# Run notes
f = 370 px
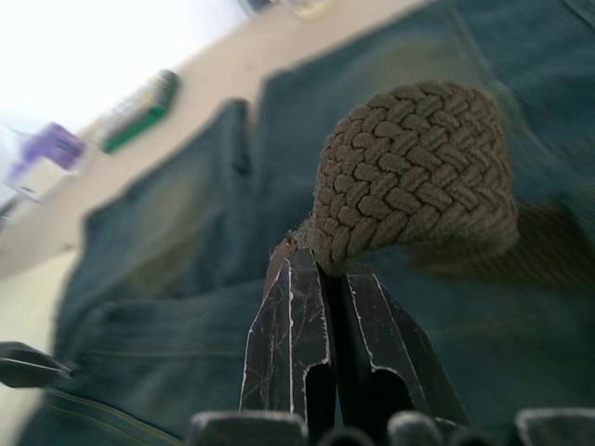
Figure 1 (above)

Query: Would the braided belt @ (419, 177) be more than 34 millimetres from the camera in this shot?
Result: Yes.
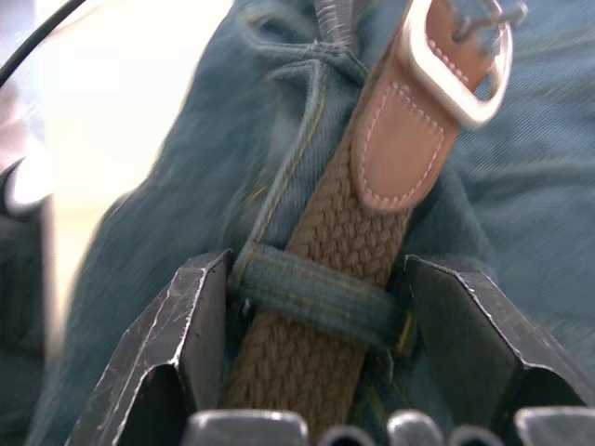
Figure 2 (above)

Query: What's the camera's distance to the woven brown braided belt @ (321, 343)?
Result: 86 millimetres.
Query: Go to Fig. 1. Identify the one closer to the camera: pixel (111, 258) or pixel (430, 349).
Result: Pixel (430, 349).
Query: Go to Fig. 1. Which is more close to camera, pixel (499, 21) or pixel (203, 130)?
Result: Pixel (499, 21).
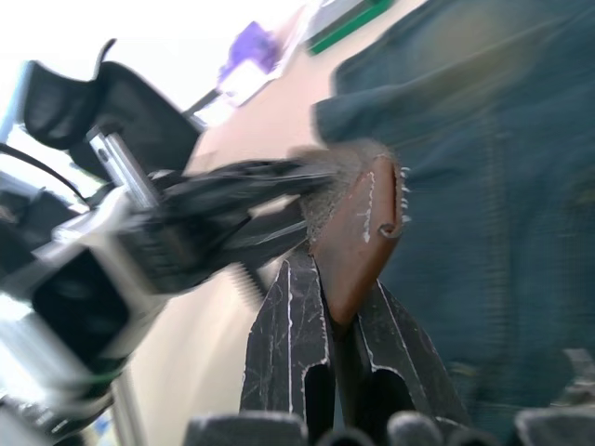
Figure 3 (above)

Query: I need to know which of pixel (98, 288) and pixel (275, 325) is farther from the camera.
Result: Pixel (98, 288).
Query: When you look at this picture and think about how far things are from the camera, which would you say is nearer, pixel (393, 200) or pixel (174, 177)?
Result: Pixel (393, 200).
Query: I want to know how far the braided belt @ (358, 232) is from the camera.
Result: 66 millimetres.
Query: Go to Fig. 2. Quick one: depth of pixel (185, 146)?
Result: 136 millimetres.
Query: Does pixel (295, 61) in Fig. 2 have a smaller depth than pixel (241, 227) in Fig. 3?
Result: Yes.
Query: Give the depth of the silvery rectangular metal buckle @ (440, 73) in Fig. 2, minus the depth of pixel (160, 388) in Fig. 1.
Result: -140 millimetres.
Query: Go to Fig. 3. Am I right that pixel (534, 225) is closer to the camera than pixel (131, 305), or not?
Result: No.
